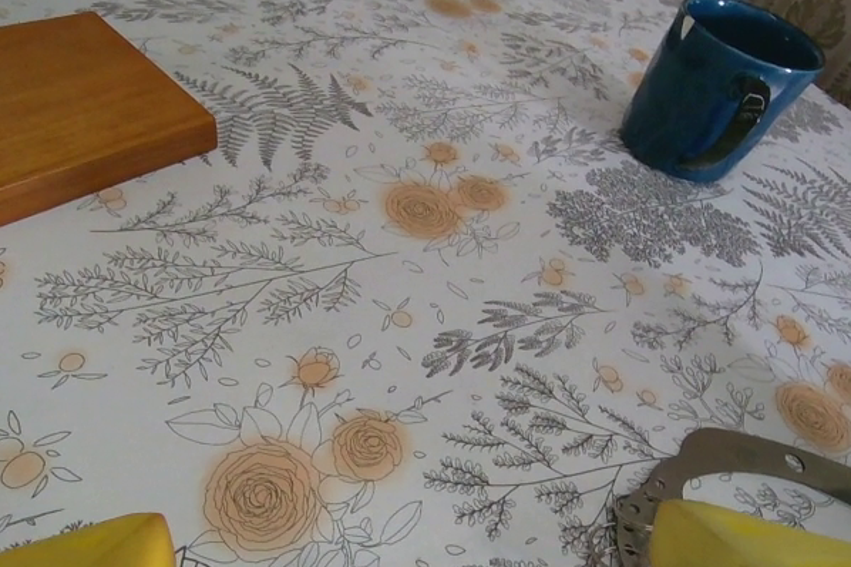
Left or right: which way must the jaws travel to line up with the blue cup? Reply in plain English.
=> I'm going with right.
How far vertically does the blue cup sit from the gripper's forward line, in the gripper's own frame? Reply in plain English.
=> Estimate: 7 cm up.
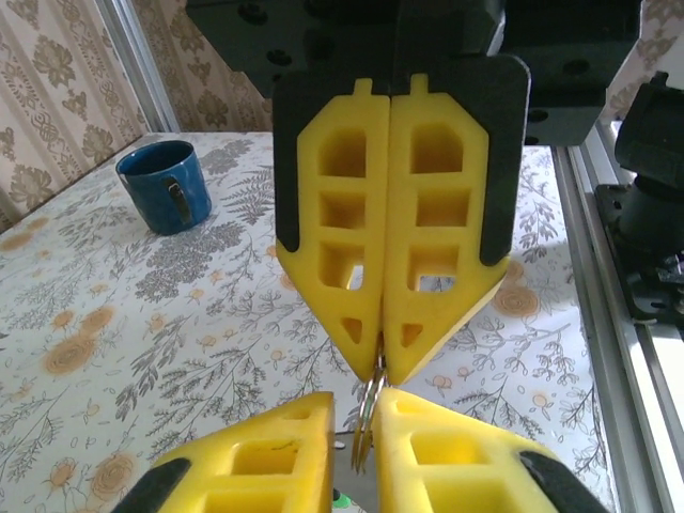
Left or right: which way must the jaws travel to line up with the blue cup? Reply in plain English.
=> I'm going with left.
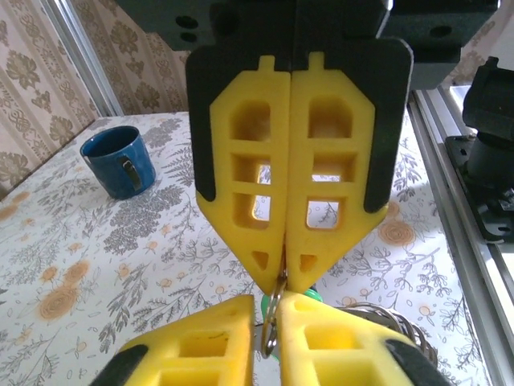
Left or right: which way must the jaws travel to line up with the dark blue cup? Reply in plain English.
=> I'm going with left.
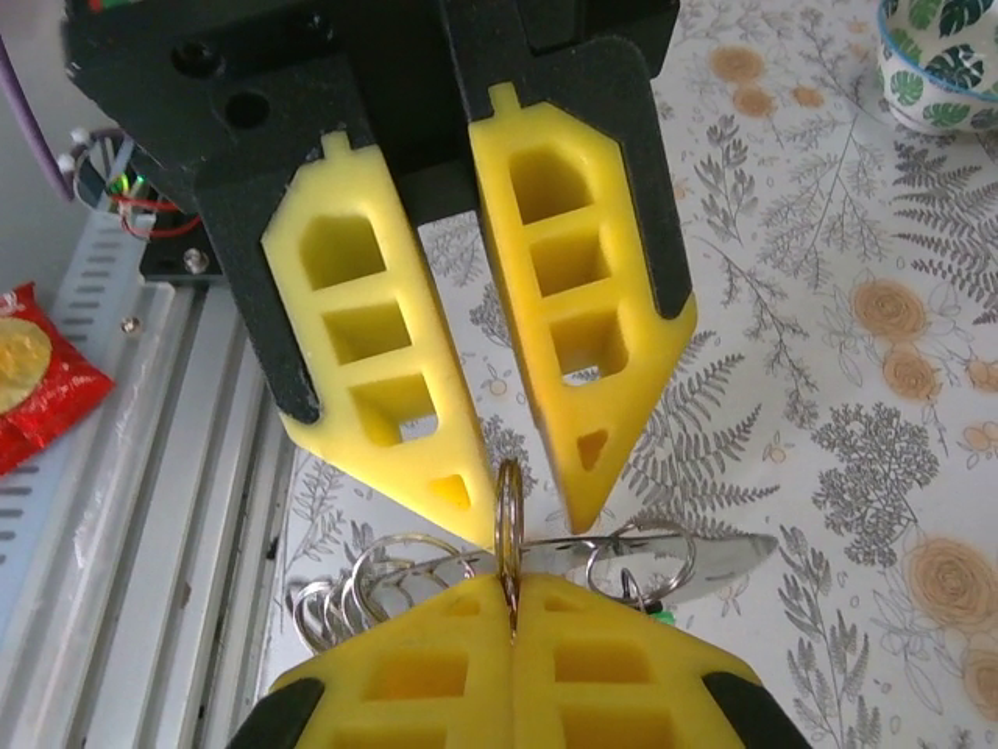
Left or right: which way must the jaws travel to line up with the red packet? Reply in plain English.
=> I'm going with left.
